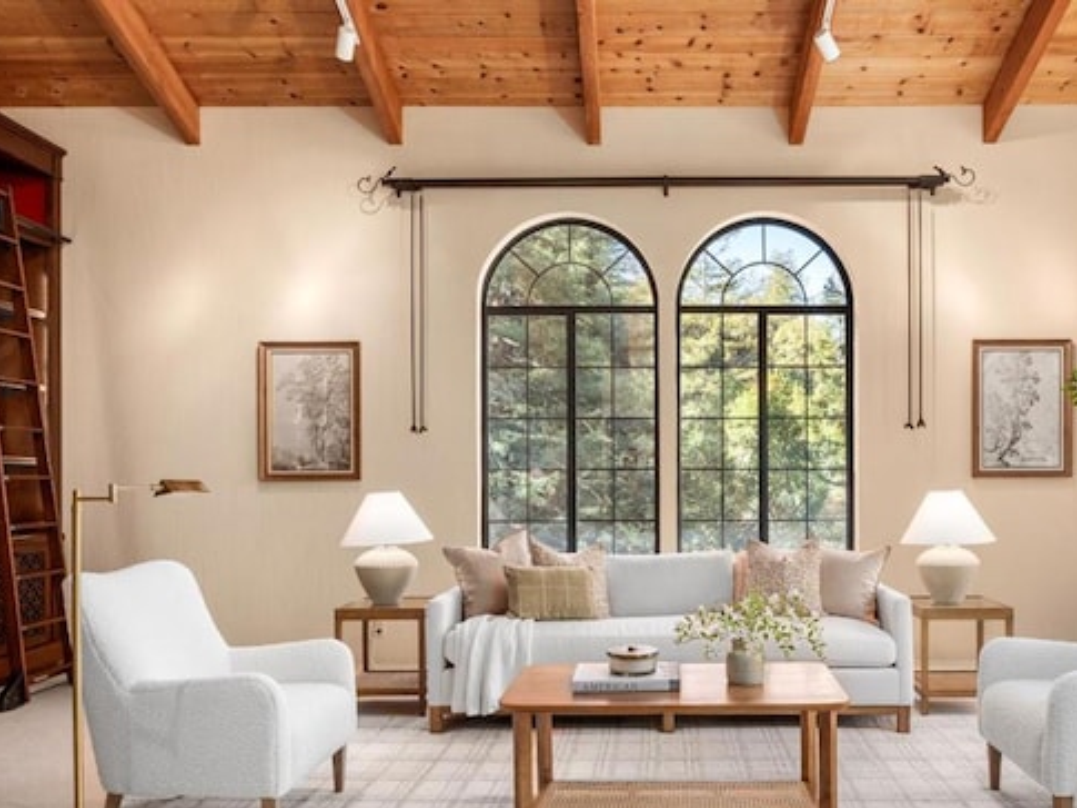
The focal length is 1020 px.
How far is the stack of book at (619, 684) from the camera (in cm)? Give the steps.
Edges: (571, 679), (679, 677)
True span ≈ 38.3 cm
Apparent span = √((679 − 571)² + (679 − 677)²) = 108 px
Depth = focal length × true span ÷ apparent span = 1020 × 38.3 ÷ 108 = 361.7 cm
